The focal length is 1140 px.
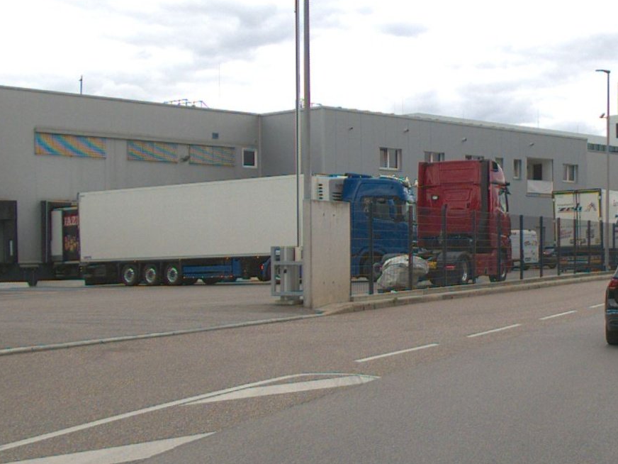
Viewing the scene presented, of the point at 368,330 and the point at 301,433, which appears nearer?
the point at 301,433

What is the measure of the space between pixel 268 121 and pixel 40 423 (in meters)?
65.8

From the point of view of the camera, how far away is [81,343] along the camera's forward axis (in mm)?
16349

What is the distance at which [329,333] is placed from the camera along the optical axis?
63.7 feet

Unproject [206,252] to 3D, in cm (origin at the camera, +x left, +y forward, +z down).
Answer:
(414, 4774, 80)

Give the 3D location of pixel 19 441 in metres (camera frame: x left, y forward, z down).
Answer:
(2.15, 8.93, 1.50)

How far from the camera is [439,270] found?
34.0 metres

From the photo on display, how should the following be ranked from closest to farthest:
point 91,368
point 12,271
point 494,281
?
1. point 91,368
2. point 494,281
3. point 12,271

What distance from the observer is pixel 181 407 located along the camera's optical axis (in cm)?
1083

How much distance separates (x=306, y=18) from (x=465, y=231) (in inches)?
531

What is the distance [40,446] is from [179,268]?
1593 inches

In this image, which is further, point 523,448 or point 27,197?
point 27,197

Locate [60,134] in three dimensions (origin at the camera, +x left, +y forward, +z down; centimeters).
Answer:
(1365, 6600, -512)

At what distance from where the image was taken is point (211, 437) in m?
9.30

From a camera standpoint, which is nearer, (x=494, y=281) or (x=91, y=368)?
(x=91, y=368)

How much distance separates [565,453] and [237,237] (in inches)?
1524

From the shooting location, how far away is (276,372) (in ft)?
45.2

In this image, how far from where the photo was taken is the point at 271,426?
382 inches

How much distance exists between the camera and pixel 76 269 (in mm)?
64268

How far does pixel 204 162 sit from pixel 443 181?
36.7 meters

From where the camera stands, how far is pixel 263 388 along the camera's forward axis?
1226cm

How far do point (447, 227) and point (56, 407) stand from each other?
21.9 m

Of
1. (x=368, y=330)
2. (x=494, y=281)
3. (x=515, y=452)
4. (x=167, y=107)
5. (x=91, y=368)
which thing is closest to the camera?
(x=515, y=452)
